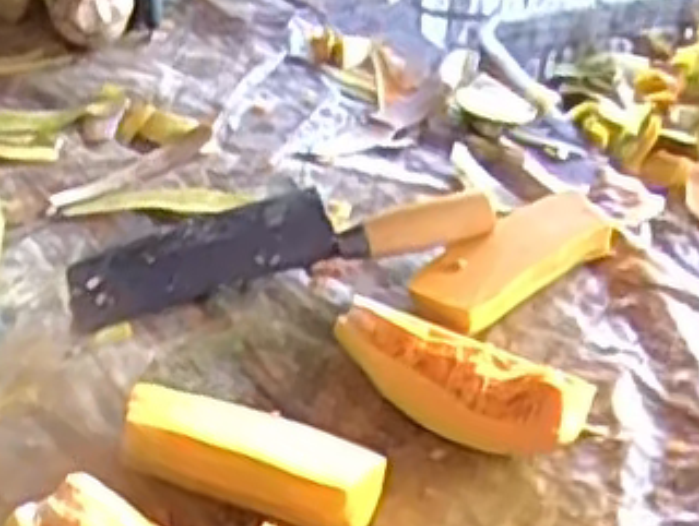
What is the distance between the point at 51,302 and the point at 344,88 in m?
0.322

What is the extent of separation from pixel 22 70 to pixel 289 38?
0.732 ft

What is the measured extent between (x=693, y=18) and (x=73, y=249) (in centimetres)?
66.0

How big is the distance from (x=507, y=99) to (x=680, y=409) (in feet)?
1.137

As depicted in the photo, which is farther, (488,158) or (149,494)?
(488,158)

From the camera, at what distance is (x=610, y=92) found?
1.026 m

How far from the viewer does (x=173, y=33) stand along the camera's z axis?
3.535ft

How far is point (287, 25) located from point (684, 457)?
56.2cm

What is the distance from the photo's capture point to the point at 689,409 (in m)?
0.701

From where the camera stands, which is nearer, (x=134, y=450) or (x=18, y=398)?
(x=134, y=450)

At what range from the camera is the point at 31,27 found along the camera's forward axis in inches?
42.53

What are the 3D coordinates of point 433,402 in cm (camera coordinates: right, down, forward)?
(4.6, 7.7, 69.2)

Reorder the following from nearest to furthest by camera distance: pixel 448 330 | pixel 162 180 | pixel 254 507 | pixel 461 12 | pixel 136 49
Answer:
pixel 254 507 → pixel 448 330 → pixel 162 180 → pixel 136 49 → pixel 461 12

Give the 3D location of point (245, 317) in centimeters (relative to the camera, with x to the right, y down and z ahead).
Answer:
(-6.5, 3.4, 78.1)

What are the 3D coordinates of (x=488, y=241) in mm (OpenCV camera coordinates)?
(87, -14, 793)

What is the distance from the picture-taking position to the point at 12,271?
81.6 centimetres

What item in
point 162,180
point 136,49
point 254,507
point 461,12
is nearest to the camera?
point 254,507

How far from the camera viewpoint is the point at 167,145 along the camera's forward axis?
0.931 meters

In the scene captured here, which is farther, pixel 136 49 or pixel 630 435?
pixel 136 49

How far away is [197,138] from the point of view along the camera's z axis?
928 millimetres

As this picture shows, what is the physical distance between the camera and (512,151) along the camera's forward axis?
0.918 metres

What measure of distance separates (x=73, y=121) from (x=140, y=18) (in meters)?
0.144

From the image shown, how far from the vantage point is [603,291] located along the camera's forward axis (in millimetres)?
800
